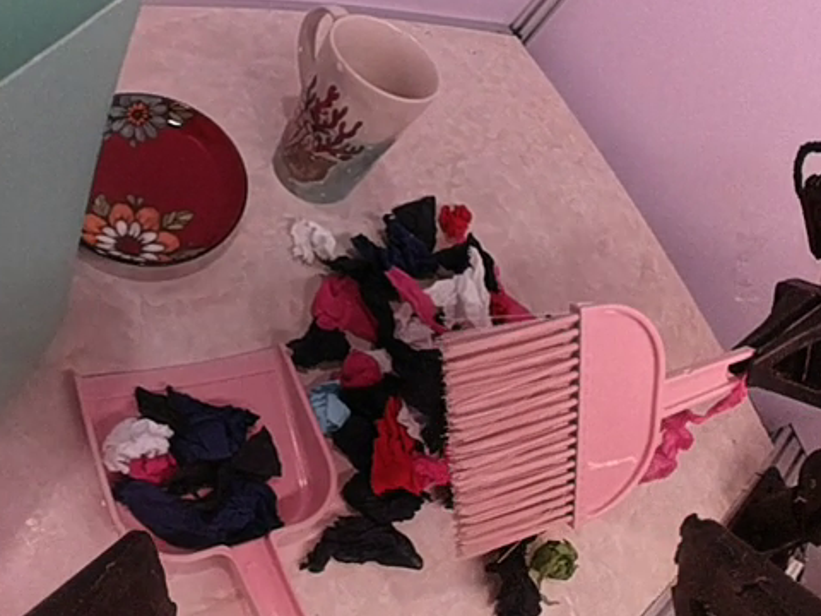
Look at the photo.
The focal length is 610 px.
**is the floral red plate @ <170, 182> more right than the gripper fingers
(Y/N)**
N

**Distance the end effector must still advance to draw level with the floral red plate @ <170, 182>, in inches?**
about 13.8 inches

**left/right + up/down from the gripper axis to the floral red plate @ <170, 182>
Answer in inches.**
7.2 inches to the left, then 1.7 inches down

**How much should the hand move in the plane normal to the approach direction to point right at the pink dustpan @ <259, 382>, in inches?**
4.0 inches to the left, then 6.0 inches down

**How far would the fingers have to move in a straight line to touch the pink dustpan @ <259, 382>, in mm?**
about 312 millimeters

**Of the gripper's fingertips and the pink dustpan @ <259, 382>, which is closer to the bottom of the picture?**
the gripper's fingertips

